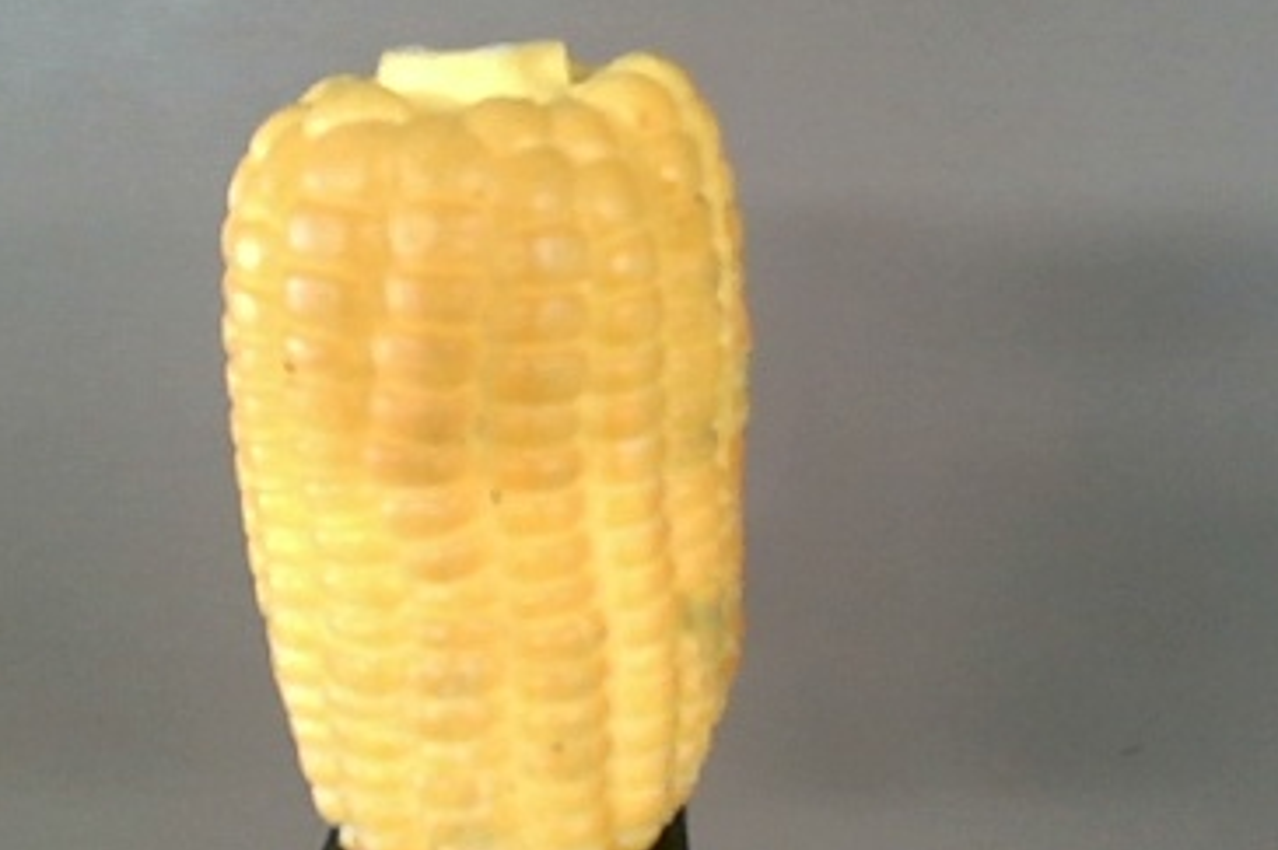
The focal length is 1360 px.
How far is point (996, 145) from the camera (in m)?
0.358
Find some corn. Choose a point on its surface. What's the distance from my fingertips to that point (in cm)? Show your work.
Where the fingertips would meet: at (525, 847), depth ≈ 16.4 cm
Corn: at (484, 253), depth ≈ 10.9 cm
Forward = object depth - fingertip depth = 10.9 - 16.4 = -5.5 cm
Right of the fingertips ≈ 0.0 cm
Down from the fingertips ≈ -6.8 cm
Straight-line distance = √(forward² + right² + down²) = √((-5.5)² + 0.0² + (-6.8)²) = 8.7 cm
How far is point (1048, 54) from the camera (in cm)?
35.2
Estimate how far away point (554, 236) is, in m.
0.110
